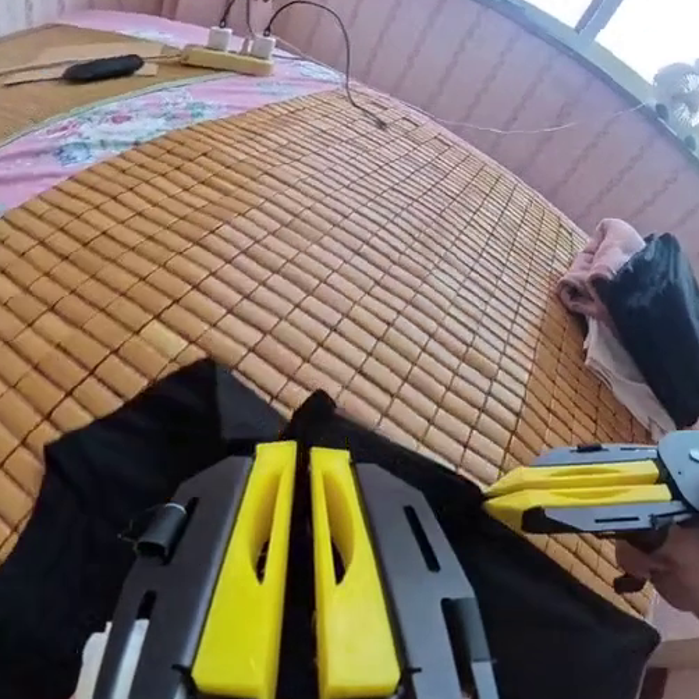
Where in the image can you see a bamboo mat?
x=302, y=222
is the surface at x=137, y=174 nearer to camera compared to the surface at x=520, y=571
No.
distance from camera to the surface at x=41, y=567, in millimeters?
The depth is 154 millimeters.
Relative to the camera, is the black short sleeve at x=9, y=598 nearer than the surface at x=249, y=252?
Yes.
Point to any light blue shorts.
I can't spot any light blue shorts.
